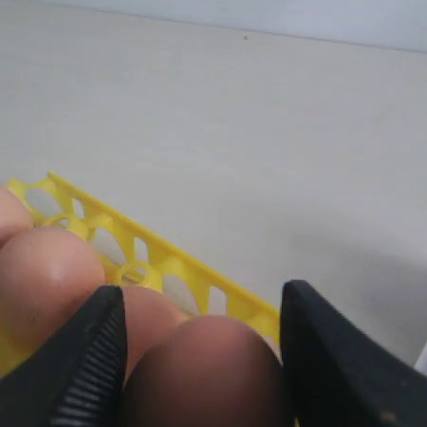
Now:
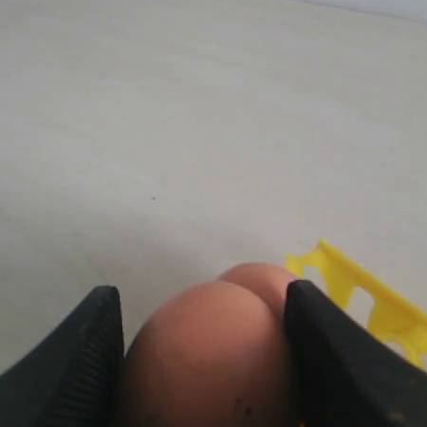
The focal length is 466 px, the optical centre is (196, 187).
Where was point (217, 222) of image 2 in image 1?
[1, 181]
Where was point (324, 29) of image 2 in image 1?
[111, 32]
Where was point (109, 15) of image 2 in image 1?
out of view
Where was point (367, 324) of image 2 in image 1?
[85, 226]
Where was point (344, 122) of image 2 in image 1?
[113, 100]
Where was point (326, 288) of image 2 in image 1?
[62, 208]
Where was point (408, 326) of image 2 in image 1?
[96, 216]
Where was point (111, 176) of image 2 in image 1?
out of view
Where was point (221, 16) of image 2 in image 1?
[30, 25]
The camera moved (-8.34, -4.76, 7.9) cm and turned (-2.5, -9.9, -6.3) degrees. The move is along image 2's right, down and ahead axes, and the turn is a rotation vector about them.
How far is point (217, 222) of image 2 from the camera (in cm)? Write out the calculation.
Match in image 1: (1, 181)
Lens distortion: small
With the camera's turn undone = (1, 181) rotated by (2.5, 9.9, 6.3) degrees = (92, 146)
Shift in x = 92 - 217 = -125 px
Pixels from centre = 92 - 196 = -104 px
Depth = (focal length × move right - pixels from centre × move ahead) / shift = (466 × (-8.34) - (-104) × 7.9) / (-125) = (-3886.44 - (-821.6)) / (-125) = -3064.84 / (-125) = 24.5 cm
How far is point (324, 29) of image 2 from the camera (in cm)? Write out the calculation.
Match in image 1: (111, 32)
Lens distortion: small
With the camera's turn undone = (111, 32) rotated by (2.5, 9.9, 6.3) degrees = (210, 7)
Shift in x = 210 - 324 = -114 px
Pixels from centre = 210 - 196 = 14 px
Depth = (focal length × move right - pixels from centre × move ahead) / shift = (466 × (-8.34) - 14 × 7.9) / (-114) = (-3886.44 - 110.6) / (-114) = -3997.04 / (-114) = 35.1 cm
